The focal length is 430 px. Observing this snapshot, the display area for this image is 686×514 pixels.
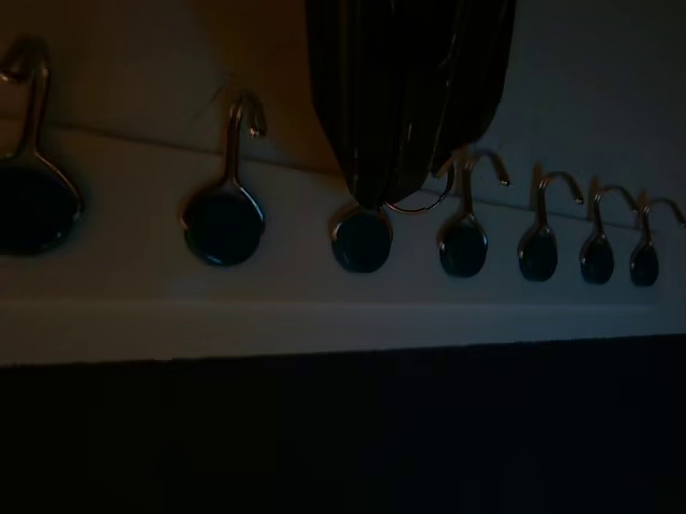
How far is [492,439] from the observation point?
16.3 centimetres

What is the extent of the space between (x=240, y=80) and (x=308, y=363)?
0.236 ft

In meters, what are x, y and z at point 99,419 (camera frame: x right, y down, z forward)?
(-0.057, 0.036, 0.099)

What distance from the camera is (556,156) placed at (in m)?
0.156

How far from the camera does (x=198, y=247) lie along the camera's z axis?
0.099m

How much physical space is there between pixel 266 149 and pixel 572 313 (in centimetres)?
13.2

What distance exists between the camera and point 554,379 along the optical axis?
6.47 inches

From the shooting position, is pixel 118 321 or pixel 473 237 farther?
pixel 473 237

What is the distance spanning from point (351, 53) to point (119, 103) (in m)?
0.056

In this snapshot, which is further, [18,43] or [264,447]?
[264,447]

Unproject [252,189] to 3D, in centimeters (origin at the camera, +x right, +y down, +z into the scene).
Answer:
(-2.2, -1.8, 10.3)

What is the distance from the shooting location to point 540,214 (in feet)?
0.505

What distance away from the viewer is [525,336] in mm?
153

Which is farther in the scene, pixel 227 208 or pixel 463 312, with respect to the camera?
pixel 463 312

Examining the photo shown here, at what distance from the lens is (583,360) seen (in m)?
0.171

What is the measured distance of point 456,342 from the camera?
13.9cm

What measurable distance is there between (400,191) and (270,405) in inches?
2.61

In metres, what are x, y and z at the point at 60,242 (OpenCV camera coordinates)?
(-0.060, -0.005, 0.089)

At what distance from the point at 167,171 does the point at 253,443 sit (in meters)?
0.074

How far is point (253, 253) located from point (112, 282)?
0.106ft

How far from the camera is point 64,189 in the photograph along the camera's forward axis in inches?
3.43
